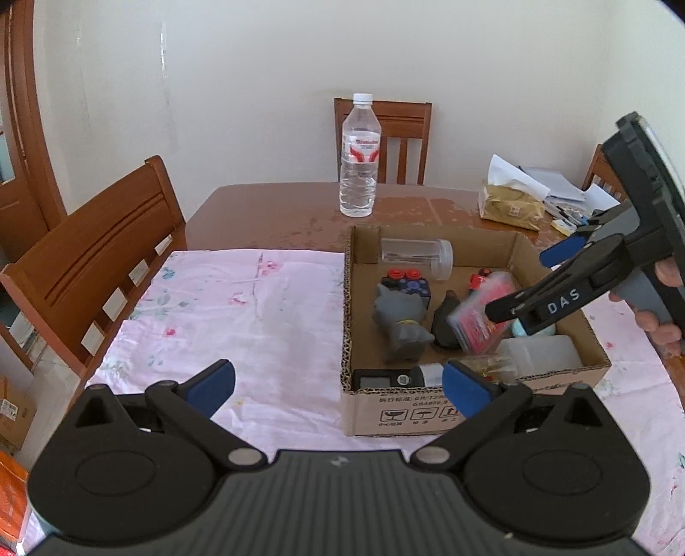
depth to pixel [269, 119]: 1.142 meters
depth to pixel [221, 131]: 1.166 meters
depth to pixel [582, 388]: 0.075 meters
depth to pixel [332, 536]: 0.039 meters
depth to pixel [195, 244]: 0.493 meters
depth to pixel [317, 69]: 1.017 meters
